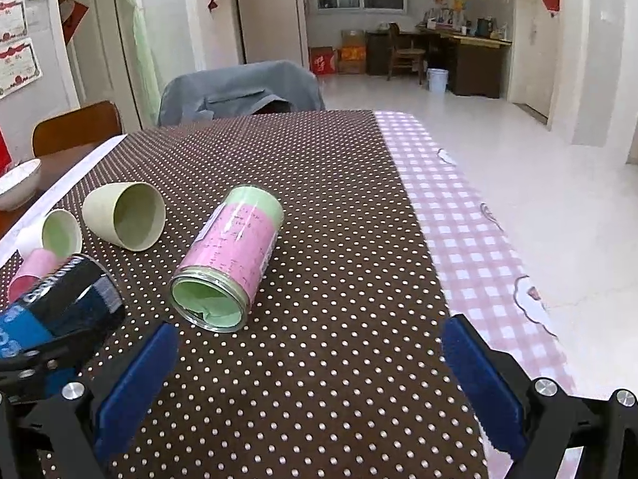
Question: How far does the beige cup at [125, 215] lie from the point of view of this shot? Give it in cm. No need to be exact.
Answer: The depth is 36 cm.

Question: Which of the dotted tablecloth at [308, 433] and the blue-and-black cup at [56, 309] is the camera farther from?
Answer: It would be the dotted tablecloth.

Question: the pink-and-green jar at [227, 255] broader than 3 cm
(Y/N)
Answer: Y

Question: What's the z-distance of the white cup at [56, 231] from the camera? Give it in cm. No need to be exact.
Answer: 33 cm, roughly.

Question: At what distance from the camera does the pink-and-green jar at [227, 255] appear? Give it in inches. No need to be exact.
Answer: Maybe 10 in.

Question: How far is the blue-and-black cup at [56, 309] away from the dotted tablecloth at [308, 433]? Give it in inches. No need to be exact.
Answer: 7 in

